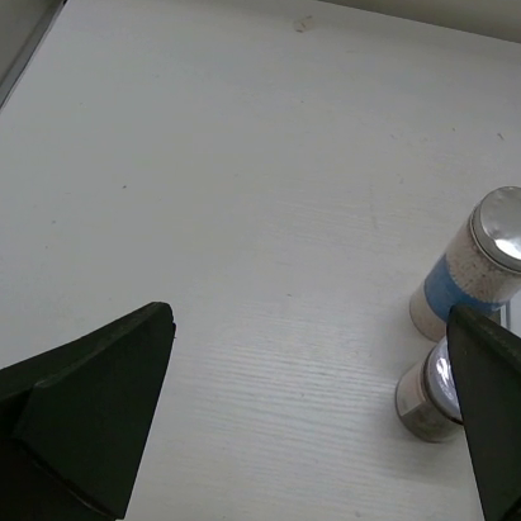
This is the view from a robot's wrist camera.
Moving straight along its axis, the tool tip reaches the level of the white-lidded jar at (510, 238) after 120 millimetres.
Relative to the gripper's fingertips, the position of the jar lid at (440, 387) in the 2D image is lower.
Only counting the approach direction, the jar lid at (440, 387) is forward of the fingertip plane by 55 millimetres.
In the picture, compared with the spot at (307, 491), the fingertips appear higher.
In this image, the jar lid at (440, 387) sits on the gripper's right.
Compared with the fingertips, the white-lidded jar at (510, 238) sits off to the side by 117 millimetres to the right.
